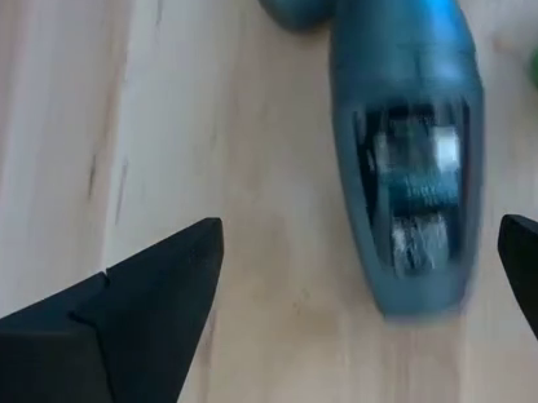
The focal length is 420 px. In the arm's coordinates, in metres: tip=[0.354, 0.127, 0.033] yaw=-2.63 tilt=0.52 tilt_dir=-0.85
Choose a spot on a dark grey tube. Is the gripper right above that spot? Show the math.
Dark grey tube: pixel (405, 159)
Spot straight below the gripper: (374, 241)
Gap right in the picture ≈ 0.009 m
Gap up in the picture ≈ 0.022 m
Picture right, in the arm's axes = (cos(yaw), sin(yaw)) = (cos(-2.63), sin(-2.63)) = (-0.872, -0.490)
Picture up, in the arm's axes = (-sin(yaw), cos(yaw)) = (0.490, -0.872)
Move = gap right × picture right + gap up × picture up = 0.009 × (-0.872, -0.490) + 0.022 × (0.490, -0.872) = (0.003, -0.024) m
Target = tip + move = (0.354, 0.127) + (0.003, -0.024) = (0.357, 0.103) m
Distance to move = √(0.003² + (-0.024)²) = 0.024 m
Lined up (within 0.02 m)? 0.024 ≥ 0.02, so no
